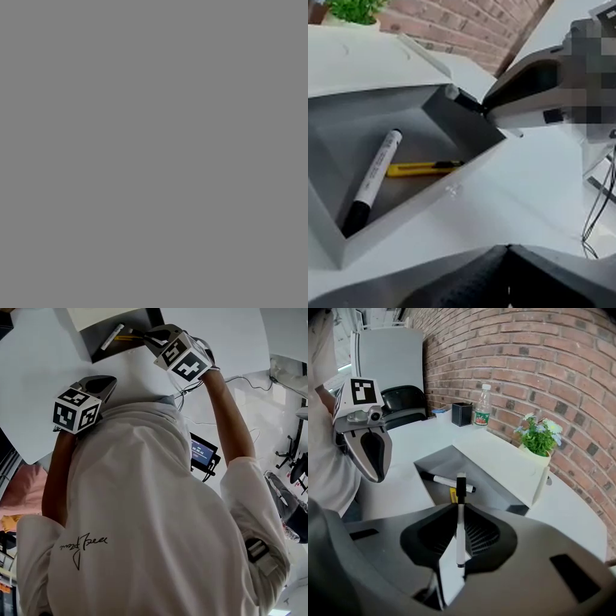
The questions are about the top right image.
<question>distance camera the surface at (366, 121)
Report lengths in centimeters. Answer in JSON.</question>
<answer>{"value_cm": 24}</answer>
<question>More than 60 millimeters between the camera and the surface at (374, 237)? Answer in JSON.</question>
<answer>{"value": true}</answer>
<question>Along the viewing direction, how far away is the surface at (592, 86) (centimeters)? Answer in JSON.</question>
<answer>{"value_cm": 14}</answer>
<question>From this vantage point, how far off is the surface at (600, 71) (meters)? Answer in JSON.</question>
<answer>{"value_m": 0.14}</answer>
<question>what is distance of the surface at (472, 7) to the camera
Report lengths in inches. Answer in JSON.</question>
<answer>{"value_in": 25}</answer>
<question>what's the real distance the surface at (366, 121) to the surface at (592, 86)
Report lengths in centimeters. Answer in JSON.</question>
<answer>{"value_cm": 25}</answer>
